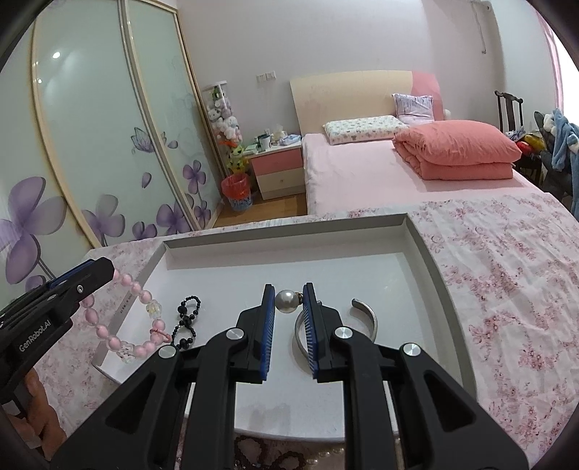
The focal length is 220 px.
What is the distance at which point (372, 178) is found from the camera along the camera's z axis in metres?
1.05

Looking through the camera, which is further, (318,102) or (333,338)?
(318,102)

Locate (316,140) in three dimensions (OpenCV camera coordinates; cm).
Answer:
(22.9, -78.9, 173.8)

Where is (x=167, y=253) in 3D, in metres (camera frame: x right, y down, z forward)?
(-0.178, 0.028, 0.292)

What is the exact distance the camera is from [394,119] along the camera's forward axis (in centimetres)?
158.7

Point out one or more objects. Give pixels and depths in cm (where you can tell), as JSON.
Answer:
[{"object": "pink floral cloth", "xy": [507, 289]}, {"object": "silver open bangle", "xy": [372, 317]}, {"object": "bed", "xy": [398, 173], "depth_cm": 103.9}]

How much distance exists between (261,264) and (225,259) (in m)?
0.05

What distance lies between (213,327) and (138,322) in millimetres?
111

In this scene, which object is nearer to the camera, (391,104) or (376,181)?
(376,181)

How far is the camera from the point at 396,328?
0.16 meters

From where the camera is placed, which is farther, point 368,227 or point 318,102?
point 318,102

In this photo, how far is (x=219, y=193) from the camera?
7.022ft

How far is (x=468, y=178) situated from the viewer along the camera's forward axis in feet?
2.75

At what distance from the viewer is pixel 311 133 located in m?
1.92

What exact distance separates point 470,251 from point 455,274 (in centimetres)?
4.7

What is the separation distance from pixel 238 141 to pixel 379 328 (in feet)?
6.79

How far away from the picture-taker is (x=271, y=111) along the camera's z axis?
1876 mm

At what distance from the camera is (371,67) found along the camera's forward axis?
5.053ft
